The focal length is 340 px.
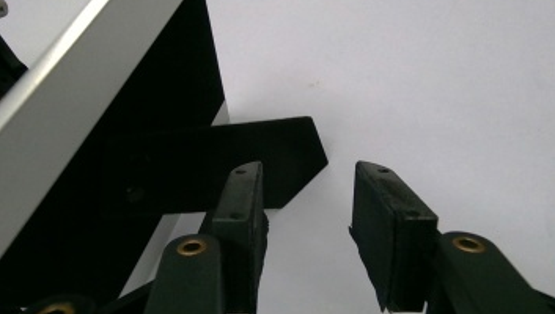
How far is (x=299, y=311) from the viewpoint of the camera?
0.197 m

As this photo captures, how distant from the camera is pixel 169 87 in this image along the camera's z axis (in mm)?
172

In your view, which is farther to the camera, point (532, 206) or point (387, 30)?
point (387, 30)

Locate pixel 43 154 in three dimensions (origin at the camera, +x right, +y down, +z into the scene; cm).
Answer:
(-7.4, -0.1, 10.8)

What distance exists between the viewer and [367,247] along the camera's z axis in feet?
0.292

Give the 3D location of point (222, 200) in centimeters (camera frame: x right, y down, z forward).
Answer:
(-1.3, 1.0, 8.2)

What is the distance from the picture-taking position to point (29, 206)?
0.353 feet

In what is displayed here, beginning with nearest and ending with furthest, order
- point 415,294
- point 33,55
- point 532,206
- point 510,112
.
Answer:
1. point 415,294
2. point 532,206
3. point 510,112
4. point 33,55

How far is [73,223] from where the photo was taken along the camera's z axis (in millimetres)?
133

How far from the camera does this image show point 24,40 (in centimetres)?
38.7

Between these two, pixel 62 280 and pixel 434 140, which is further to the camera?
pixel 434 140

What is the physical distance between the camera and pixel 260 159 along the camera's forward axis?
193mm

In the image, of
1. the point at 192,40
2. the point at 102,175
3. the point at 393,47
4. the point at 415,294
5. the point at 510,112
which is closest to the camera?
the point at 415,294

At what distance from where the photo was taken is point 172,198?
0.167m

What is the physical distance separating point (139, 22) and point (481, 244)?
13.4 cm

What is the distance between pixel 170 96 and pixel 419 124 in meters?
0.169

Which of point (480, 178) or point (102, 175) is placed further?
point (480, 178)

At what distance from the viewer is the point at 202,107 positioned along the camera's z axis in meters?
0.218

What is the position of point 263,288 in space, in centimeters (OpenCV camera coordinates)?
(-0.9, 8.0, 20.7)

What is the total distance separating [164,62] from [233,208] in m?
0.108

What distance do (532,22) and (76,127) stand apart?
324 mm

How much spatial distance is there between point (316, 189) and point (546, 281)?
0.137m

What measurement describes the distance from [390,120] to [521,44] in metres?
0.120
